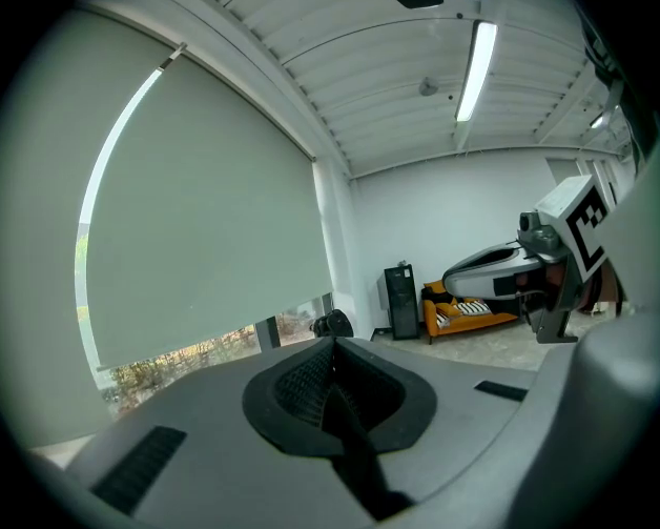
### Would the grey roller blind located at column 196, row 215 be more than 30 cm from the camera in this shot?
Yes.

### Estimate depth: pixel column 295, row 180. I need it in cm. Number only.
151.6

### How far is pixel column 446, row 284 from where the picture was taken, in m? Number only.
0.157

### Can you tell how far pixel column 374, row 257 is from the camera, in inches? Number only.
112.9

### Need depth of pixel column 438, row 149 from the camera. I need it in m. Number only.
2.164

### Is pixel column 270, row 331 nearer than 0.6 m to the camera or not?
No.

